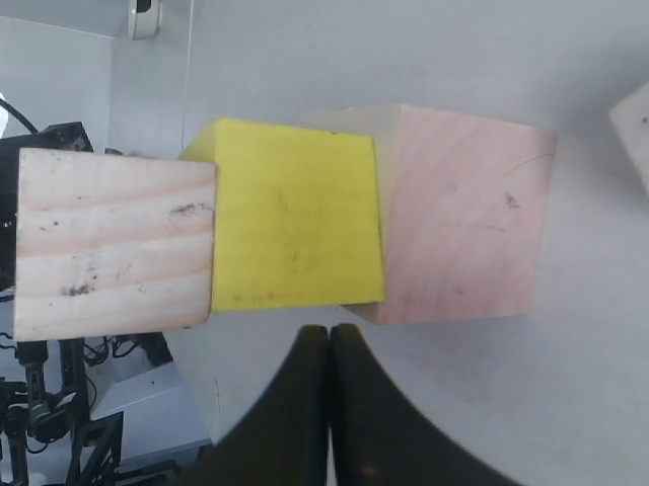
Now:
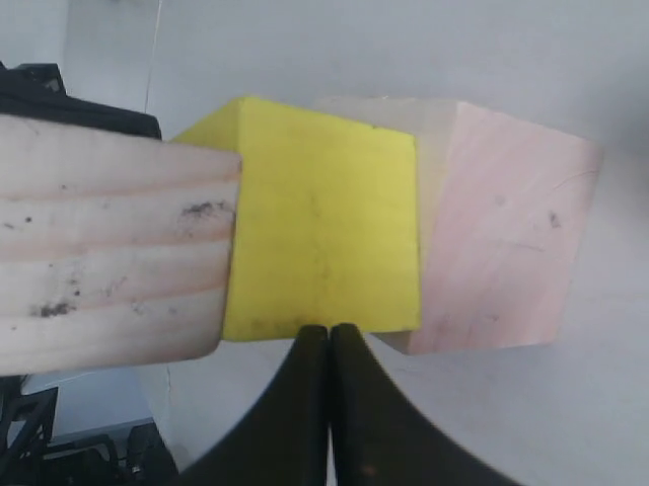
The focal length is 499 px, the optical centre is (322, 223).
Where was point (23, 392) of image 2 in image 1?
[92, 417]
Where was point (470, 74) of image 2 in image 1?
[445, 81]
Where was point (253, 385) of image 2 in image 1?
hidden
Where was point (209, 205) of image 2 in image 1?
[192, 205]
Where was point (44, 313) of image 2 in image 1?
[71, 293]
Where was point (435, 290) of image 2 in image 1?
[398, 267]
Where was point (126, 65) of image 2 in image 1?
[165, 104]
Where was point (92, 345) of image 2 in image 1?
[109, 318]
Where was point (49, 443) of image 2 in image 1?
[119, 468]
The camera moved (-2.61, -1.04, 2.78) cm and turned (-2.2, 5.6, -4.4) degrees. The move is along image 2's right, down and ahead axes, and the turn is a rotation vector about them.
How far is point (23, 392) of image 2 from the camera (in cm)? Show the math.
Same point in image 1: (92, 417)
Lens distortion: small
Corrected for the turn = (92, 417) rotated by (2.2, -5.6, 4.4) degrees = (19, 384)
Parallax in y = 384 − 392 = -8 px, too small to triangulate
Depth by eye ≈ 123.4 cm
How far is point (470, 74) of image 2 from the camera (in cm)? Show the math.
Same point in image 1: (445, 81)
Lens distortion: small
Corrected for the turn = (445, 81) rotated by (2.2, -5.6, 4.4) degrees = (407, 71)
Parallax in x = 407 − 470 = -63 px
Pixels from centre = 407 − 322 = 85 px
Depth = (focal length × move right − pixels from centre × move ahead) / parallax = (499 × (-2.61) − 85 × 2.78) / (-63) = (-1302.39 − 236.3) / (-63) = -1538.69 / (-63) = 24.4 cm
